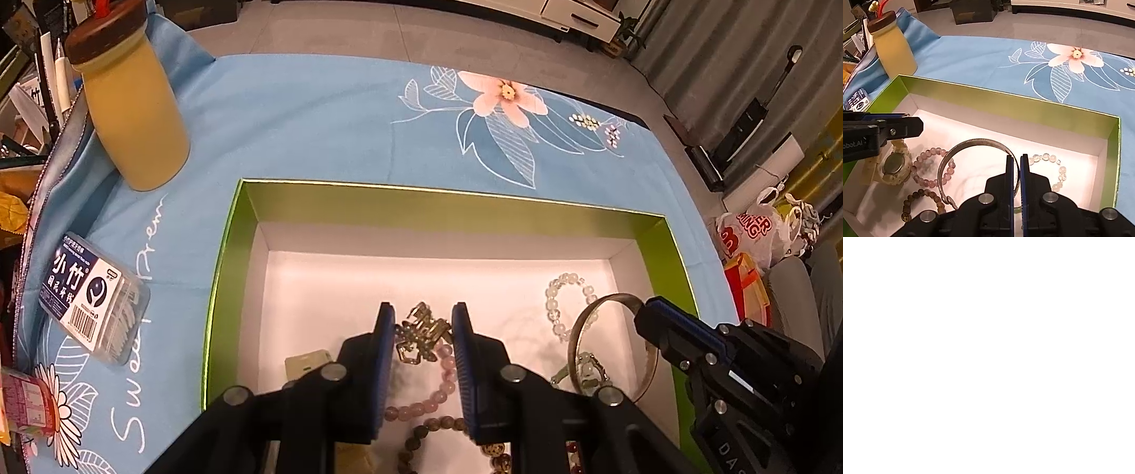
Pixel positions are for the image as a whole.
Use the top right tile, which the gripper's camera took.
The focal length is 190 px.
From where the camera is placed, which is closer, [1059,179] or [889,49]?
[1059,179]

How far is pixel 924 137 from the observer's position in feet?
0.85

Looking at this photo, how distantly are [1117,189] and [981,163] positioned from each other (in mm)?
150

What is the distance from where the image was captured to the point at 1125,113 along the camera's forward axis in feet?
0.73

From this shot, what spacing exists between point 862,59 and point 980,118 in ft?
0.99

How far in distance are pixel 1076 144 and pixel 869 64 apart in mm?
405

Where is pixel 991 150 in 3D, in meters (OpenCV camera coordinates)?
(0.003, 0.039, 0.226)

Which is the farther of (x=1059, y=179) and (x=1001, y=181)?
(x=1059, y=179)

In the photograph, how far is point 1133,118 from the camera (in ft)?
0.70

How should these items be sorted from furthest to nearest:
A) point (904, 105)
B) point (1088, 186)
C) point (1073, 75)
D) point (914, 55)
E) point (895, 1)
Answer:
point (895, 1), point (914, 55), point (1073, 75), point (904, 105), point (1088, 186)

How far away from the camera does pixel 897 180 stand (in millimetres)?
207

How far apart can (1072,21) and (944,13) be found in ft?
4.69

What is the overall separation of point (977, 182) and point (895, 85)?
0.17 meters

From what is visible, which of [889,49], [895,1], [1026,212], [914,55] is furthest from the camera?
[895,1]

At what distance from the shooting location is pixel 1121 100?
0.781ft

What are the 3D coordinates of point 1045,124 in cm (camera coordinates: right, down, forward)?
(5.7, 0.6, 18.7)

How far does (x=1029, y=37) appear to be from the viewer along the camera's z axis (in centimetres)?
127.5

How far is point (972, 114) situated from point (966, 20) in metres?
1.62

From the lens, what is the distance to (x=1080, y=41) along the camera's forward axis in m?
1.17

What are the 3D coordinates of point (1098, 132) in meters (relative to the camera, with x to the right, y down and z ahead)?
(0.103, 0.014, 0.161)

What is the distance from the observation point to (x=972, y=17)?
1.55 metres

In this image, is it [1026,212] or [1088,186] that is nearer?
[1026,212]

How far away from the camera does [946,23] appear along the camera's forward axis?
170.6 centimetres
